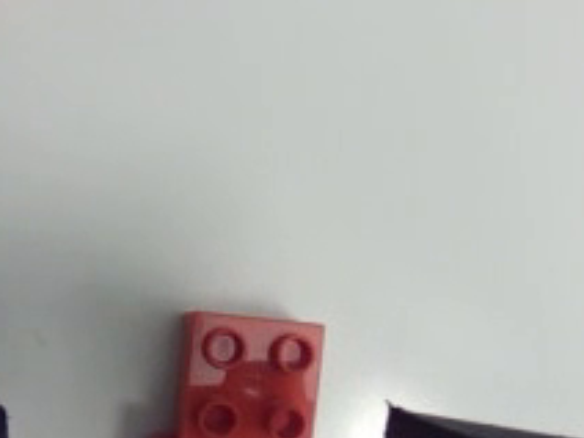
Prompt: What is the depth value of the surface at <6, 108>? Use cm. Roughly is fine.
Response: It's about 15 cm away.

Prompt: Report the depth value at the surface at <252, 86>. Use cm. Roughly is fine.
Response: 17 cm, roughly.

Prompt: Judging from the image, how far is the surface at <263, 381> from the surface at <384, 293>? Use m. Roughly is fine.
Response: roughly 0.05 m

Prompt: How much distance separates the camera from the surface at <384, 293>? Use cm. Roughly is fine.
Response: Approximately 17 cm.

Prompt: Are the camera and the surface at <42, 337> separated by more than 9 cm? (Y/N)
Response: Y

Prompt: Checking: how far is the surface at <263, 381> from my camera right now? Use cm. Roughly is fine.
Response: Roughly 14 cm from the viewpoint.

